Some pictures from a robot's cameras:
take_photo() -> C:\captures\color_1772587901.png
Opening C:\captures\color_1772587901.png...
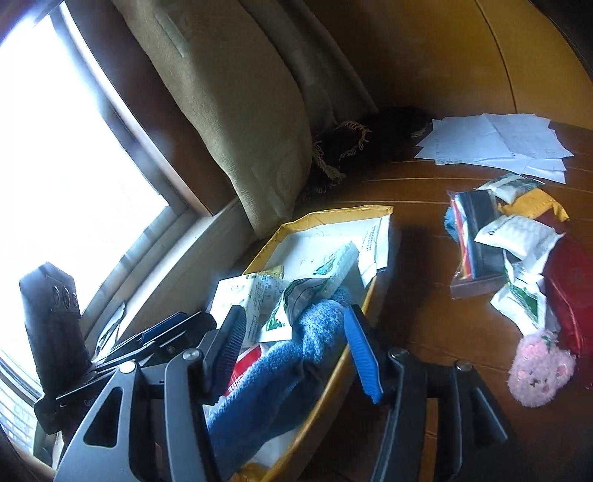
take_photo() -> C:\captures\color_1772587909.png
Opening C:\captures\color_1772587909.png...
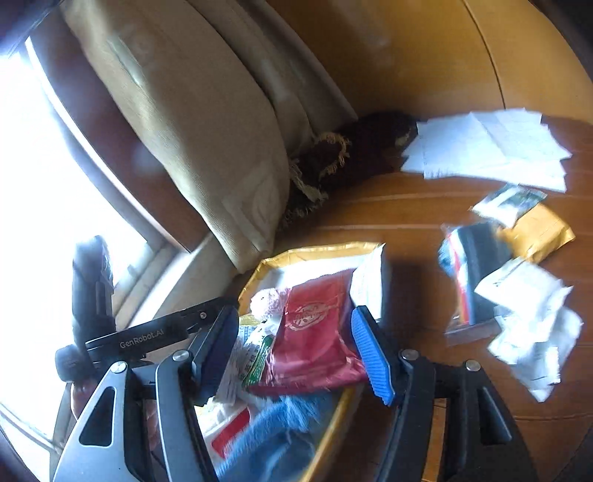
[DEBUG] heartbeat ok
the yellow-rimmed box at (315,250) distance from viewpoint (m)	0.263
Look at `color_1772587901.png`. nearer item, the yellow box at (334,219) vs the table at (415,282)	table
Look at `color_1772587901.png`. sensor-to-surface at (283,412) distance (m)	0.135
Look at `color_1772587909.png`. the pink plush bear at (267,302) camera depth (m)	0.269
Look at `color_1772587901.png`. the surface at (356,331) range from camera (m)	0.099
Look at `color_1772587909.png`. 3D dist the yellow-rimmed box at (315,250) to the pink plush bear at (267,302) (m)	0.085
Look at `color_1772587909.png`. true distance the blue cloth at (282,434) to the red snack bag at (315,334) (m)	0.081
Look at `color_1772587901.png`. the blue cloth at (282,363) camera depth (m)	0.147
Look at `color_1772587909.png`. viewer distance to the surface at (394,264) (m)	0.242
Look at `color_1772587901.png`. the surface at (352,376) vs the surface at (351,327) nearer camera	surface at (351,327)
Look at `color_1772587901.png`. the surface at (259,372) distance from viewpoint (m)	0.140
